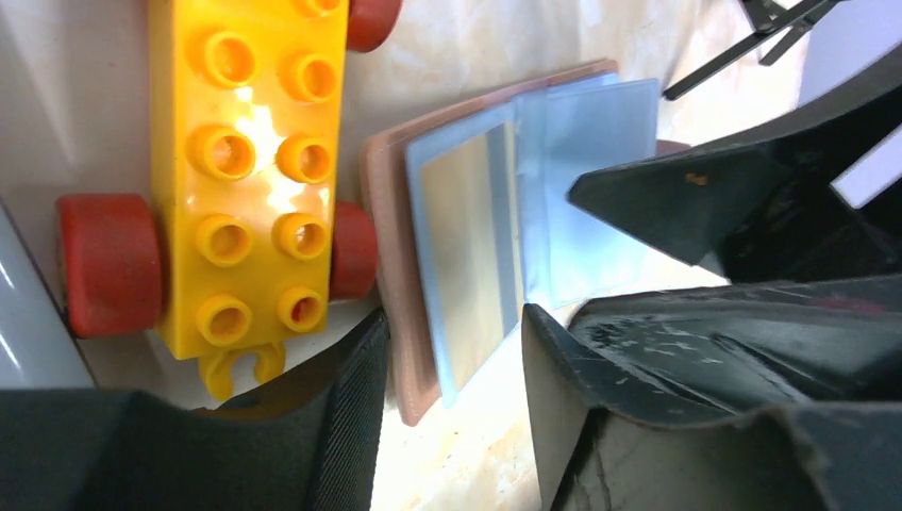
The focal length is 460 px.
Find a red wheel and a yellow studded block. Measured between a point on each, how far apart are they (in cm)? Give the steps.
Red wheel: at (111, 261), depth ≈ 7.7 cm
Yellow studded block: at (246, 55), depth ≈ 8.0 cm
Gap across the image ≈ 4.2 cm
Depth gap = 8.0 − 7.7 = 0.3 cm
Total distance = √(gap across the image² + depth gap²) = √(4.2² + 0.3²) = 4.2 cm
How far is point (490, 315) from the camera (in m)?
0.176
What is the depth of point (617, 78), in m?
0.215
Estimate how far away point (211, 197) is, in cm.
8.3
